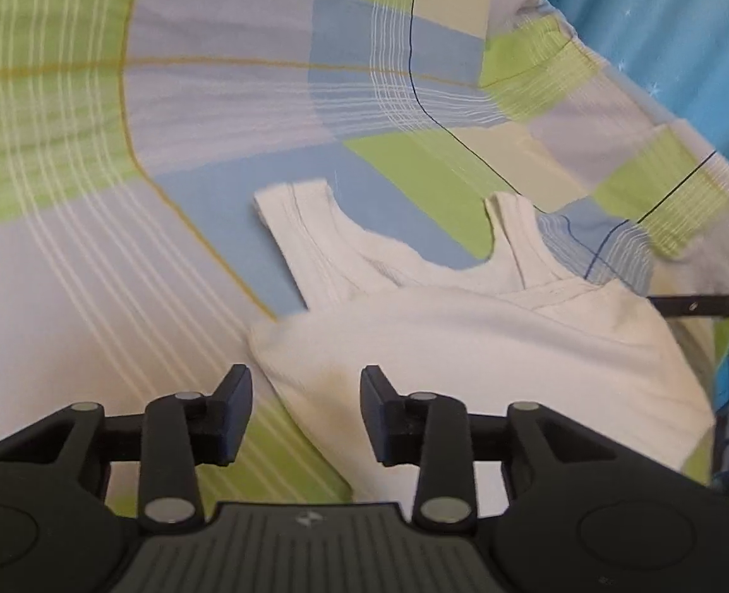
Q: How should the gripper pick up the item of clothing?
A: Pinch a fold of fabric gently.
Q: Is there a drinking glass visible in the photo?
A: No, there is not.
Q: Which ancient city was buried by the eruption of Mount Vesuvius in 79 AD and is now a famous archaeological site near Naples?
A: Pompeii.
Q: What's the range from the camera to the white sleeveless vest at (474, 338), in cm?
A: 25.1cm
Q: Tell me how far into the scene the point at (282, 262) sits, measured from the camera. Answer in cm.
A: 24.5cm
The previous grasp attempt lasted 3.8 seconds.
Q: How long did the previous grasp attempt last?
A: The previous grasp attempt lasted 3.8 seconds.
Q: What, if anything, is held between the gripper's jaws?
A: Nothing; the jaws are open.
